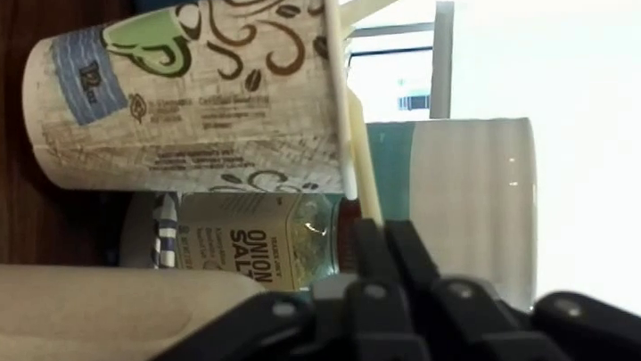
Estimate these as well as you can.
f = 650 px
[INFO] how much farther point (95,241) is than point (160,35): 0.086 m.
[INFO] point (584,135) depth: 1.319 m.
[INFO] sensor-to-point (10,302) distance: 0.188 m.
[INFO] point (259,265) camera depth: 0.337 m.
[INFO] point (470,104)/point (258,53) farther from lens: Point (470,104).
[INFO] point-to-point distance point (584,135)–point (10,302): 1.287 m.
